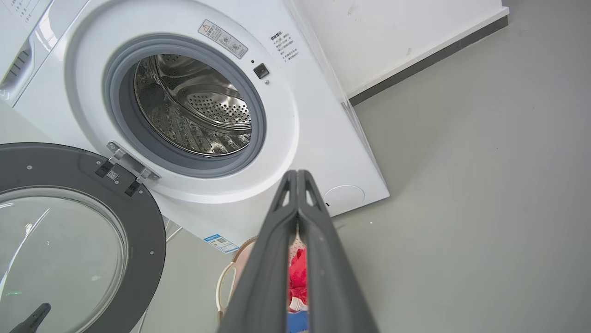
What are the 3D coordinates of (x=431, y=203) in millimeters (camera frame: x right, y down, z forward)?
(360, 99, 589)

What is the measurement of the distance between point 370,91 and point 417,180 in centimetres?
53.8

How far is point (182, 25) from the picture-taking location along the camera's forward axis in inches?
14.91

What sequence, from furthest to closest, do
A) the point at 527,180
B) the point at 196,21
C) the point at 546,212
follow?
1. the point at 527,180
2. the point at 546,212
3. the point at 196,21

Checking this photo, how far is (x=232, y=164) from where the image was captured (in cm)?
58.4

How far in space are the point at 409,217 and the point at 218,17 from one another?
2.007 ft

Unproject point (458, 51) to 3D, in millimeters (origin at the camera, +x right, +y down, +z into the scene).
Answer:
(682, -468, 919)

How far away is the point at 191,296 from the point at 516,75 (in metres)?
1.341

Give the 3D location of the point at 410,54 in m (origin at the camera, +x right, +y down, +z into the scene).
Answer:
(0.485, -0.457, 0.938)

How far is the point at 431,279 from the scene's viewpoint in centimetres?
48.1

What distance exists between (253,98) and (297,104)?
9.0 cm

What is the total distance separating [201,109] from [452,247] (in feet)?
2.969

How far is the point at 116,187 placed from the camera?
1.739ft

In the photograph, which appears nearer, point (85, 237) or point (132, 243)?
point (85, 237)

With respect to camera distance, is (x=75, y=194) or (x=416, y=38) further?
(x=416, y=38)

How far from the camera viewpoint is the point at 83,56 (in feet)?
1.333

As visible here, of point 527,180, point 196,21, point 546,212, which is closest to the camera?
point 196,21

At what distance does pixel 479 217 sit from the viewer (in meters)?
0.507

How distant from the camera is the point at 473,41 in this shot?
0.895 m

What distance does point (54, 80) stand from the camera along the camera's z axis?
42.6cm

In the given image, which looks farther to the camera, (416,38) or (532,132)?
(416,38)

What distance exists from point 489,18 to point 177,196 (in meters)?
1.275

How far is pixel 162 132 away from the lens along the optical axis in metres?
0.625
